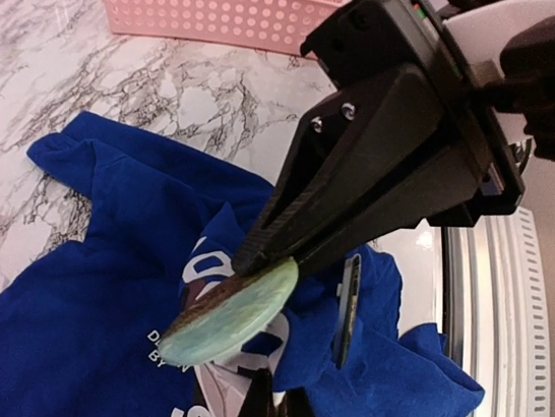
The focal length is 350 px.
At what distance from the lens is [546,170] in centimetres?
40.9

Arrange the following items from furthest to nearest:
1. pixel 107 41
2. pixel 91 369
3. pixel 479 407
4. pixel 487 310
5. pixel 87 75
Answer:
1. pixel 107 41
2. pixel 87 75
3. pixel 487 310
4. pixel 479 407
5. pixel 91 369

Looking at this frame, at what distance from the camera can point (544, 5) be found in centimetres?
6.6

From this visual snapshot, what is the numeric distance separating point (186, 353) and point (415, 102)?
9.1cm

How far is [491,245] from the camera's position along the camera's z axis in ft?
1.053

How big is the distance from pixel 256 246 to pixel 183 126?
241 millimetres

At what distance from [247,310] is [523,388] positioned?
13.03 inches

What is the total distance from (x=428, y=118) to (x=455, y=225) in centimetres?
6.4

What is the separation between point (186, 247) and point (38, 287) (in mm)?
118

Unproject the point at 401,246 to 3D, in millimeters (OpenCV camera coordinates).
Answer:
(105, 33, 283)

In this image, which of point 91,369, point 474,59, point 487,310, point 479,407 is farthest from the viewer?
point 487,310

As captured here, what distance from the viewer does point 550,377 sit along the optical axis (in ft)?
0.832

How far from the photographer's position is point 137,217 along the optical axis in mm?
235

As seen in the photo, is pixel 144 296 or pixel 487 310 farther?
pixel 487 310

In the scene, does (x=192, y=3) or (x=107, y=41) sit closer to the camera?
(x=192, y=3)

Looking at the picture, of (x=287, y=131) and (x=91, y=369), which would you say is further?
(x=287, y=131)

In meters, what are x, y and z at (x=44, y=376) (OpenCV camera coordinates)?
(-0.158, 0.114, 0.179)

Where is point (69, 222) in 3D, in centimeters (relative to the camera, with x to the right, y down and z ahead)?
(-16.5, 1.1, 24.2)

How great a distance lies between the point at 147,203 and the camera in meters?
0.236

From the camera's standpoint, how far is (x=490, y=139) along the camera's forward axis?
4.24 inches

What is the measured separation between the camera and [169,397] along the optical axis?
192 millimetres

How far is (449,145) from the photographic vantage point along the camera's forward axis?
0.318 feet

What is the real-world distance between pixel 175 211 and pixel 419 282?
0.201 metres
